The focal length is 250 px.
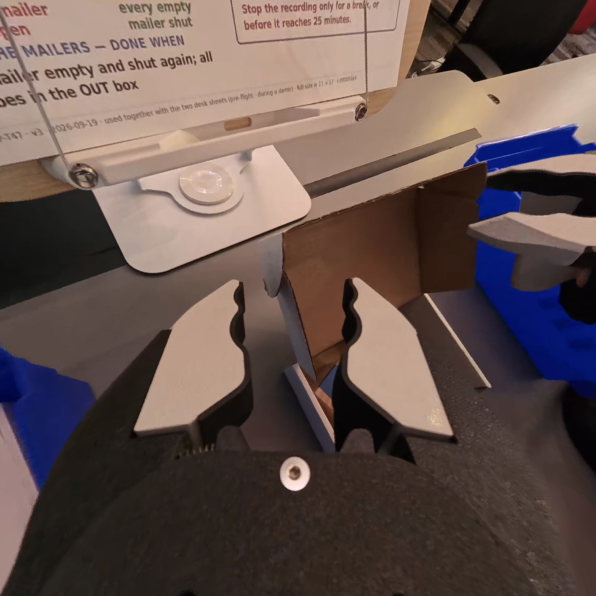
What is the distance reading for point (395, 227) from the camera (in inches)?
8.16

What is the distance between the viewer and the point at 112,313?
236 mm

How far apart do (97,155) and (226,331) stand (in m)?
0.12

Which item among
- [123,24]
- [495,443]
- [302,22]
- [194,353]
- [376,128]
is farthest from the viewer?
[376,128]

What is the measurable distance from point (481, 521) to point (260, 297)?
24.3 centimetres

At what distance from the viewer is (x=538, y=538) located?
0.04m

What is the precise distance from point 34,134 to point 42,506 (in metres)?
0.15

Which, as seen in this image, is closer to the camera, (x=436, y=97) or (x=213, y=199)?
(x=213, y=199)

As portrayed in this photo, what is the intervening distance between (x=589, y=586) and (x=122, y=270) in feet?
1.77

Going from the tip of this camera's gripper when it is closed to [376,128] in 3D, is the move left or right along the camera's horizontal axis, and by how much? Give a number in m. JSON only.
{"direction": "right", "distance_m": 0.132}

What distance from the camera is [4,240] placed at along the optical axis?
0.24 m

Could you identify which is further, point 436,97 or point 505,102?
point 505,102

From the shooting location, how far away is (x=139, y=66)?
122 mm

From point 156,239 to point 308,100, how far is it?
19.8 centimetres

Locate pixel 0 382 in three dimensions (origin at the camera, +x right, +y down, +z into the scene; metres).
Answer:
(-0.174, 0.049, 0.147)

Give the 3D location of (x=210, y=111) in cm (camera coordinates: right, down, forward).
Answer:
(-5.2, -11.1, 14.9)

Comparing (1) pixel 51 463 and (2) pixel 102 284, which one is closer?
(1) pixel 51 463

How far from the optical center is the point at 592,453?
0.27m

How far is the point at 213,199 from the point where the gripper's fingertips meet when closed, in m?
0.20

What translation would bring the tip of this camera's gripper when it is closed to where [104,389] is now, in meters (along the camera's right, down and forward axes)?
(-0.165, 0.087, 0.070)

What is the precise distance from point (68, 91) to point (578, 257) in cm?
26.7

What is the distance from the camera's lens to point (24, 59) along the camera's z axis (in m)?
0.10

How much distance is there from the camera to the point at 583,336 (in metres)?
0.25

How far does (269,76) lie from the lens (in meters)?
0.15

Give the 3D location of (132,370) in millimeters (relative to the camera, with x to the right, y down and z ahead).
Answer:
(-50, 22, 75)

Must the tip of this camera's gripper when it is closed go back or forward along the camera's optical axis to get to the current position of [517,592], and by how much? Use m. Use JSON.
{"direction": "back", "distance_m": 0.107}

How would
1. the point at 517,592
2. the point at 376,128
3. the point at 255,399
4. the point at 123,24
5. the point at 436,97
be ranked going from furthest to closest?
the point at 436,97 > the point at 376,128 > the point at 255,399 > the point at 123,24 > the point at 517,592
